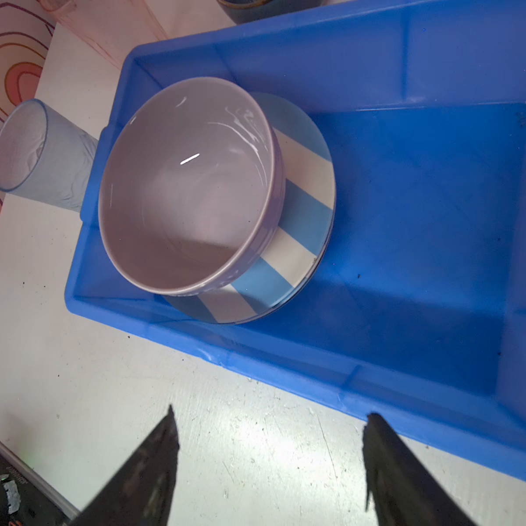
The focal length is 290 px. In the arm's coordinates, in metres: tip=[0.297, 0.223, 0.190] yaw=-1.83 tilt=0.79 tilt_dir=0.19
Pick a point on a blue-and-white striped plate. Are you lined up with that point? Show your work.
Blue-and-white striped plate: at (283, 269)
Going straight down, the gripper lands at: (324, 387)
Gap right in the image ~ -0.041 m
Gap up in the image ~ 0.076 m
Image right, in the arm's axes = (cos(yaw), sin(yaw)) = (cos(-1.83), sin(-1.83)) = (-0.256, -0.967)
Image up, in the arm's axes = (-sin(yaw), cos(yaw)) = (0.967, -0.256)
Move = gap right * image right + gap up * image up = -0.041 * (-0.256, -0.967) + 0.076 * (0.967, -0.256) = (0.084, 0.020) m
Target = tip + move = (0.297, 0.223) + (0.084, 0.020) = (0.381, 0.243) m
Distance to move = sqrt(0.084**2 + 0.020**2) = 0.086 m
Lined up (within 0.02 m)? 0.086 >= 0.02, so no
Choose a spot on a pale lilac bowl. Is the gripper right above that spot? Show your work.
Pale lilac bowl: at (192, 185)
Going straight down, the gripper lands at: (324, 387)
Gap right in the image ~ -0.127 m
Gap up in the image ~ 0.159 m
Image right, in the arm's axes = (cos(yaw), sin(yaw)) = (cos(-1.83), sin(-1.83)) = (-0.256, -0.967)
Image up, in the arm's axes = (-sin(yaw), cos(yaw)) = (0.967, -0.256)
Move = gap right * image right + gap up * image up = -0.127 * (-0.256, -0.967) + 0.159 * (0.967, -0.256) = (0.186, 0.082) m
Target = tip + move = (0.297, 0.223) + (0.186, 0.082) = (0.483, 0.305) m
Distance to move = sqrt(0.186**2 + 0.082**2) = 0.203 m
Lined up (within 0.02 m)? 0.203 >= 0.02, so no
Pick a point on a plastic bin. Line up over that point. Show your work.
Plastic bin: at (481, 114)
Going straight down, the gripper lands at: (324, 387)
Gap right in the image ~ 0.121 m
Gap up in the image ~ 0.191 m
Image right, in the arm's axes = (cos(yaw), sin(yaw)) = (cos(-1.83), sin(-1.83)) = (-0.256, -0.967)
Image up, in the arm's axes = (-sin(yaw), cos(yaw)) = (0.967, -0.256)
Move = gap right * image right + gap up * image up = 0.121 * (-0.256, -0.967) + 0.191 * (0.967, -0.256) = (0.154, -0.166) m
Target = tip + move = (0.297, 0.223) + (0.154, -0.166) = (0.451, 0.057) m
Distance to move = sqrt(0.154**2 + (-0.166)**2) = 0.226 m
Lined up before the move (within 0.02 m)? 0.226 >= 0.02, so no
